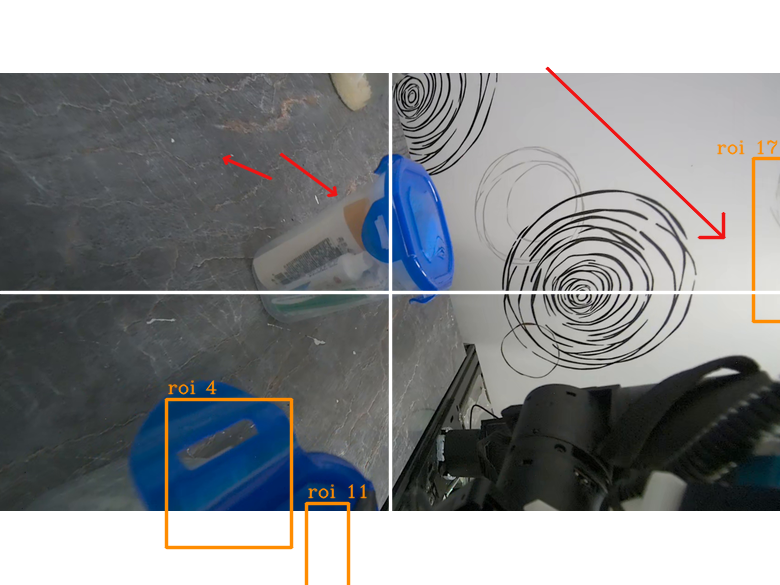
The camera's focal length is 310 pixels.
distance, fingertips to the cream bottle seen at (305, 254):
171 mm
